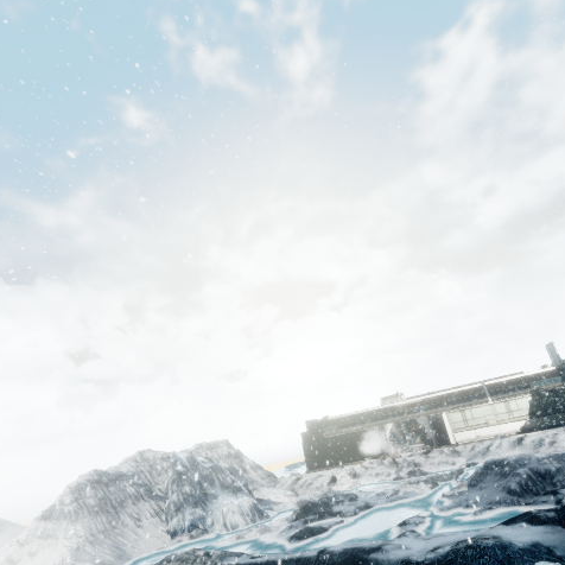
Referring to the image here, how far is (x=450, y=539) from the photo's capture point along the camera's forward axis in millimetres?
11788

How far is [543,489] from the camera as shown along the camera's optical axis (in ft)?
48.3

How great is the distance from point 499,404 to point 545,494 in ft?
59.3

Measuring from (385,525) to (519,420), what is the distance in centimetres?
1942

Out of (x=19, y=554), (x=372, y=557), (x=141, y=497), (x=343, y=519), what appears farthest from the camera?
(x=141, y=497)

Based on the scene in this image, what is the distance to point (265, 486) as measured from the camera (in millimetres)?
31814

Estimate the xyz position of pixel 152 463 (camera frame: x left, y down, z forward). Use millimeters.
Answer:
(10634, 15247, 30587)

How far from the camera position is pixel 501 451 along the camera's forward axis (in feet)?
85.5

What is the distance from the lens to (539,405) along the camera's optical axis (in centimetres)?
2946

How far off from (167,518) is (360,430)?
18506 mm

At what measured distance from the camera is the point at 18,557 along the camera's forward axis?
20178 mm

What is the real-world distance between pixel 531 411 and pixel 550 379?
3362 mm

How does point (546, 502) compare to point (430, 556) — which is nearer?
point (430, 556)

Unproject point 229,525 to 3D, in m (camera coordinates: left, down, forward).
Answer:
(3.18, 15.04, 22.16)

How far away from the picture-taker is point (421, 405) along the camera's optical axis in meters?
35.2

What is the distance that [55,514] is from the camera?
2157 cm

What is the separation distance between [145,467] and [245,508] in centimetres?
1084

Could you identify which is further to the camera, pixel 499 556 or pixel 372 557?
pixel 372 557

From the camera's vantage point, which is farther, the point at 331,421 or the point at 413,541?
the point at 331,421

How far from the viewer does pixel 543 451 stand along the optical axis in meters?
23.9

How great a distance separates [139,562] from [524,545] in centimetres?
1958

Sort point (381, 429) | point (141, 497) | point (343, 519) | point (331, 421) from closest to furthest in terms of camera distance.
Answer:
point (343, 519) → point (141, 497) → point (381, 429) → point (331, 421)

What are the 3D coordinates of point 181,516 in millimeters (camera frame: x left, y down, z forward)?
(6685, 15817, 24275)
